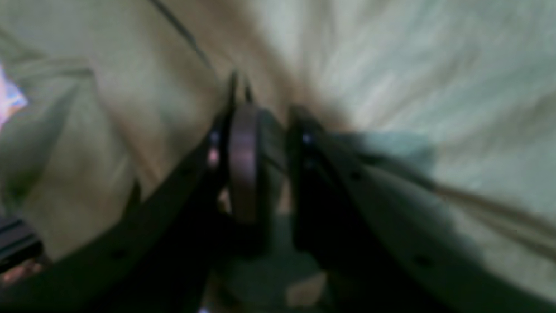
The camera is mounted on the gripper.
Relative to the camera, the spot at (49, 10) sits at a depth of 117 millimeters.
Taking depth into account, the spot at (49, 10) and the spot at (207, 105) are 76 millimeters apart.
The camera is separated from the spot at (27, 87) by 127 millimeters.
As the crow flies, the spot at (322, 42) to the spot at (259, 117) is 32 millimeters.
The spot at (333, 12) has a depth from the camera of 97 millimeters.
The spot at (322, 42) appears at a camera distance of 100 millimeters.
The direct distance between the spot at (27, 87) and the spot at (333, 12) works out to 132 millimeters.
